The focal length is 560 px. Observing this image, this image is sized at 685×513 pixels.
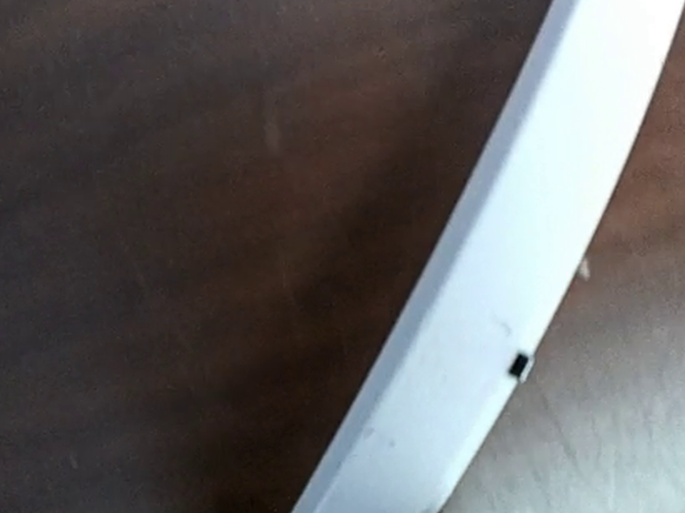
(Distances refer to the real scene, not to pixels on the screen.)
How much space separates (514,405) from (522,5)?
70 millimetres

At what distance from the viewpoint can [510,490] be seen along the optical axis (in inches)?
3.75

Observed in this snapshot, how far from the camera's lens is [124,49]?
85 mm

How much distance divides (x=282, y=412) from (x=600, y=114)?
70 mm

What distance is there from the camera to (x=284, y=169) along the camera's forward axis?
0.088 meters

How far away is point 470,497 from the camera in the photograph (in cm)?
9.5

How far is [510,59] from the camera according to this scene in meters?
0.088

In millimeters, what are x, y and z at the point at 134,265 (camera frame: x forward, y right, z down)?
(88, -34, 2)

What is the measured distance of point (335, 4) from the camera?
0.283 ft

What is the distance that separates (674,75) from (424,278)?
6.4cm

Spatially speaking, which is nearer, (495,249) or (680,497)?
(495,249)

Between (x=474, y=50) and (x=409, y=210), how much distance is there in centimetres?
2.9

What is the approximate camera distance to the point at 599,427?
9.5 centimetres

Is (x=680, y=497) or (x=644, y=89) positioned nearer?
(x=644, y=89)

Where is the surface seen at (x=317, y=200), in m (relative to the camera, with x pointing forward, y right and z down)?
(0.089, -0.004, -0.009)

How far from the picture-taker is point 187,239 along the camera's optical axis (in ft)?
0.290

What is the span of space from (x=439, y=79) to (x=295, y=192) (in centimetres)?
3.0

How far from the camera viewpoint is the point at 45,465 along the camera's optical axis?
90 millimetres

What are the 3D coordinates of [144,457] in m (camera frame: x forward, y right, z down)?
(0.091, -0.035, 0.036)
